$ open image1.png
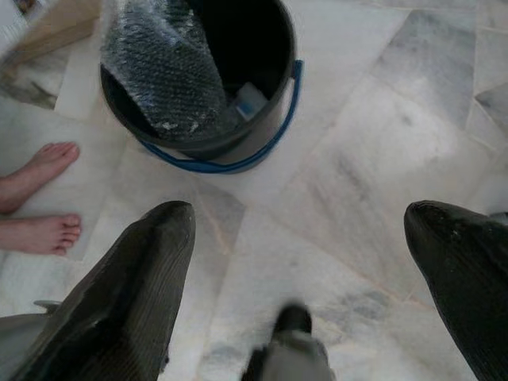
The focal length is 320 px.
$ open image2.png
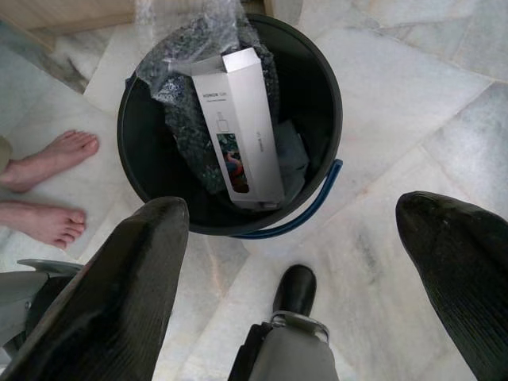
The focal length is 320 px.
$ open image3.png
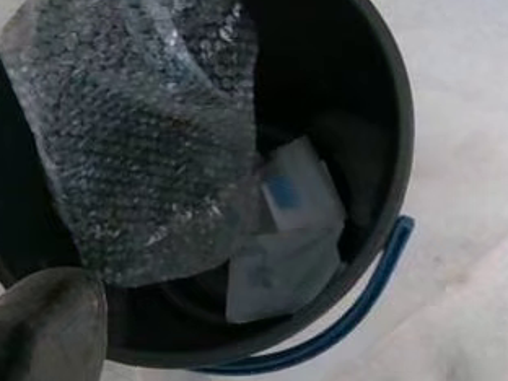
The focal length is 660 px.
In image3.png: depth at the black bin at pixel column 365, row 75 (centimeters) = 44.9
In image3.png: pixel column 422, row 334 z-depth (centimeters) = 61.9
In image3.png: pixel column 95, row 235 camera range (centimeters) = 48.5
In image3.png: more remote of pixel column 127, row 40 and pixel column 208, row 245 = pixel column 208, row 245
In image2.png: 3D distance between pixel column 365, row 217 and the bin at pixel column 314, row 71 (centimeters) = 32.0
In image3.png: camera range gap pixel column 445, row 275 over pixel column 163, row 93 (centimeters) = 16.0
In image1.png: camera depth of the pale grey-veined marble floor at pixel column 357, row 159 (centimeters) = 66.6
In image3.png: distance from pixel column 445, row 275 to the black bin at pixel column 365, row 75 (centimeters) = 26.5
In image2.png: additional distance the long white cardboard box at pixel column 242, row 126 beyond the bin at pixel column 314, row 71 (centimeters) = 8.9
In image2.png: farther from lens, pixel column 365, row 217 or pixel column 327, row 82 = pixel column 365, row 217
